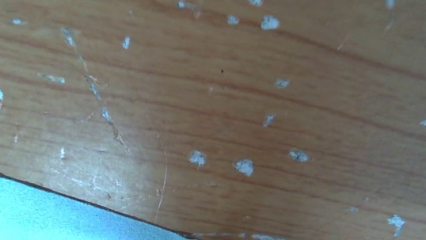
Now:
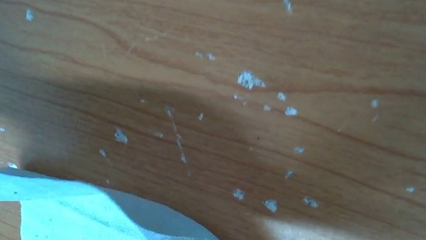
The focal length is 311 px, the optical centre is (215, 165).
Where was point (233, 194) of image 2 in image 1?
[189, 159]
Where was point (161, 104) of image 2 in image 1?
[54, 25]
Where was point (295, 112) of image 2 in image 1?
[277, 23]
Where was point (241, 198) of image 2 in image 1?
[201, 163]
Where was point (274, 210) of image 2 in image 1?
[249, 173]
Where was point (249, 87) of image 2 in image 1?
out of view
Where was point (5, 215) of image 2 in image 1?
out of view
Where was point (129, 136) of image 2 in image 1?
[5, 88]
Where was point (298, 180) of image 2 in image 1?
[282, 128]
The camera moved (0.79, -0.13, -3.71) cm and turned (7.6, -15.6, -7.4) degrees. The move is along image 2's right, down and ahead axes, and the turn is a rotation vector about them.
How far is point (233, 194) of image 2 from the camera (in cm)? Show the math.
Same point in image 1: (189, 159)
Lens distortion: small
Without the rotation = (189, 159) rotated by (-7.6, 15.6, 7.4) degrees = (273, 203)
Disparity in x = 273 − 233 = 40 px
Pixels from centre = 273 − 215 = 58 px
Depth = (focal length × move right − pixels from centre × move ahead) ÷ disparity = (311 × 0.79 − 58 × (-3.71)) ÷ 40 = (245.69 − (-215.18)) ÷ 40 = 460.87 ÷ 40 = 11.5 cm
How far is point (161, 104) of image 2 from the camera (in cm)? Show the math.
Same point in image 1: (54, 25)
Lens distortion: small
Without the rotation = (54, 25) rotated by (-7.6, 15.6, 7.4) degrees = (169, 70)
Disparity in y = 70 − 104 = -34 px
Pixels from centre = 70 − 165 = -95 px
Depth = (focal length × move down − pixels from centre × move ahead) ÷ disparity = (311 × (-0.13) − (-95) × (-3.71)) ÷ (-34) = (-40.43 − 352.45) ÷ (-34) = -392.88 ÷ (-34) = 11.6 cm
